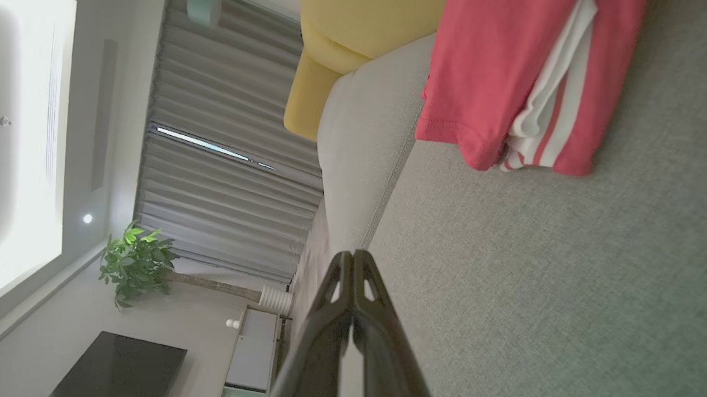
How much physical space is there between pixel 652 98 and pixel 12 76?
3.308 meters

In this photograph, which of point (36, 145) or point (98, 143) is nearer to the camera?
point (36, 145)

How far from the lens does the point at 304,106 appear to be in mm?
2730

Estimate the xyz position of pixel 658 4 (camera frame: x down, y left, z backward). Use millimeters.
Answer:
(-91, -142, -153)

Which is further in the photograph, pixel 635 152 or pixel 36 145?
pixel 36 145

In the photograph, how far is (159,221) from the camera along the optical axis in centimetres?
380.7

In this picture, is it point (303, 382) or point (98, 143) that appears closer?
point (303, 382)

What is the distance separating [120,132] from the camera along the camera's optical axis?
3380 mm

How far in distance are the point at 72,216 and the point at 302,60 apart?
8.800ft

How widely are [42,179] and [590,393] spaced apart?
148.87 inches

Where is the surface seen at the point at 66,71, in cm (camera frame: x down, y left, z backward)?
(-98.7, 222.7, -248.9)

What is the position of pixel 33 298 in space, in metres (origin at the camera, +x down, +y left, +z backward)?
(0.866, 2.813, -2.598)

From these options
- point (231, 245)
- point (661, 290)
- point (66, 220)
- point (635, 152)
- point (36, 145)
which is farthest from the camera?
point (231, 245)

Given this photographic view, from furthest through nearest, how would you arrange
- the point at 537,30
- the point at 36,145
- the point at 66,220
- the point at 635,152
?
the point at 66,220 → the point at 36,145 → the point at 537,30 → the point at 635,152

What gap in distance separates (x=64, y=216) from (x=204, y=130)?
1.560m

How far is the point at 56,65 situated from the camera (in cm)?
244.6

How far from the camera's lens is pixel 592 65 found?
152mm

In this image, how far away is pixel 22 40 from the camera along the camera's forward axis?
7.074ft

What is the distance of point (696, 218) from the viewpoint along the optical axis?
0.359ft

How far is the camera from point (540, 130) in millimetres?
169

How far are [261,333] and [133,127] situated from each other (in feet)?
8.299

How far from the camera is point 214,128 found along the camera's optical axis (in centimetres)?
354.6

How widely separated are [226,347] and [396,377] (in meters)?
3.387
